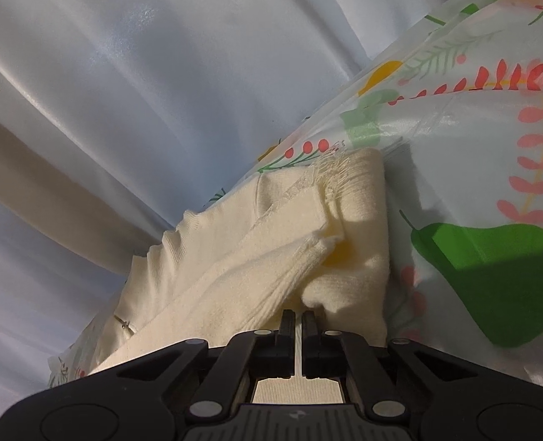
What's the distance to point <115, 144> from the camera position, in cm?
35.2cm
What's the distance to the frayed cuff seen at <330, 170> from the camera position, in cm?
18.6cm
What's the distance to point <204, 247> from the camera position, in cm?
30.1cm
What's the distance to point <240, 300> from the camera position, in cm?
16.4cm
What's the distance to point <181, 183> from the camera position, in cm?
41.1cm
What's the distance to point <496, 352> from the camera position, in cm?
8.7cm
